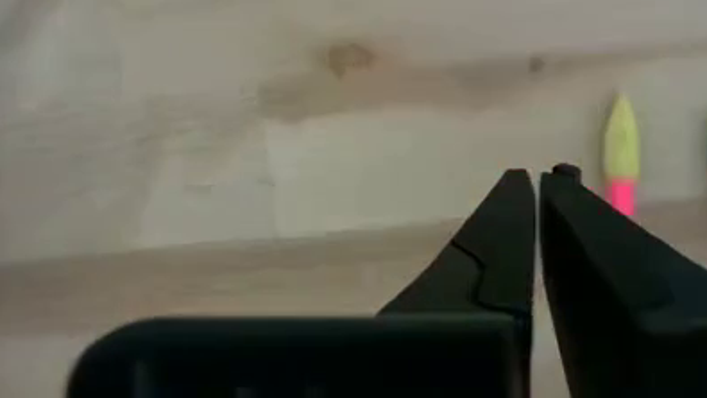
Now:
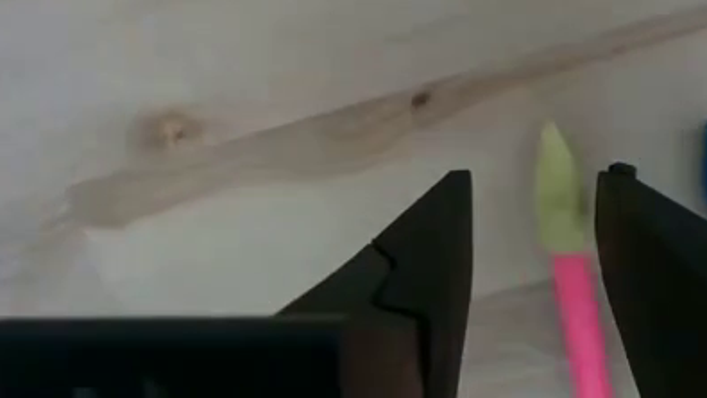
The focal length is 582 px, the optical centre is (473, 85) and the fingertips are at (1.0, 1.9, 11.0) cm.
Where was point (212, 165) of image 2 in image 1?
[376, 88]
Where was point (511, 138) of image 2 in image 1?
[592, 101]
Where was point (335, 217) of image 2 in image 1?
[457, 142]
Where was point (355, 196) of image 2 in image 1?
[478, 129]
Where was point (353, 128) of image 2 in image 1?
[484, 77]
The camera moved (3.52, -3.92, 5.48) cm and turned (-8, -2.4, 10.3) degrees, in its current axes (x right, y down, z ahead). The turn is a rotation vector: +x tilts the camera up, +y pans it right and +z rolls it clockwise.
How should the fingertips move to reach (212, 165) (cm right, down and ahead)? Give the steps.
Match in image 1: (376, 88)
Lens distortion: small
With the camera's turn undone = (376, 88) rotated by (8, 2.4, -10.3) degrees = (395, 22)
Disparity in x = 395 - 212 = 183 px
Pixels from centre = 395 - 473 = -78 px
Depth = (focal length · move right - pixels from centre · move ahead) / disparity = (582 · 3.52 - (-78) · 5.48) / 183 = (2048.64 - (-427.44)) / 183 = 2476.08 / 183 = 13.5 cm
Right of the camera = (x - centre x) · depth / focal length = (212 - 473) · 13.5 / 582 = -6.1 cm
Down from the camera = (y - centre y) · depth / focal length = (165 - 85) · 13.5 / 582 = 1.9 cm
Offset = (right, down, depth) - fingertips = (-6.1, 1.9, 13.5) - (1.0, 1.9, 11.0) = (-7.1, 0.0, 2.5) cm
Between the fingers? no
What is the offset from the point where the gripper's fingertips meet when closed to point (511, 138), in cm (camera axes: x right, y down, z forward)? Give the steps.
Match in image 1: (592, 101)
Lens distortion: small
With the camera's turn undone = (592, 101) rotated by (8, 2.4, -10.3) degrees = (612, -5)
Disparity in y = -5 - 138 = -143 px
Pixels from centre = -5 - 85 = -90 px
Depth = (focal length · move down - pixels from centre · move ahead) / disparity = (582 · (-3.92) - (-90) · 5.48) / (-143) = (-2281.44 - (-493.2)) / (-143) = -1788.24 / (-143) = 12.5 cm
Right of the camera = (x - centre x) · depth / focal length = (511 - 473) · 12.5 / 582 = 0.8 cm
Down from the camera = (y - centre y) · depth / focal length = (138 - 85) · 12.5 / 582 = 1.1 cm
Offset = (right, down, depth) - fingertips = (0.8, 1.1, 12.5) - (1.0, 1.9, 11.0) = (-0.2, -0.8, 1.5) cm
Between the fingers? no
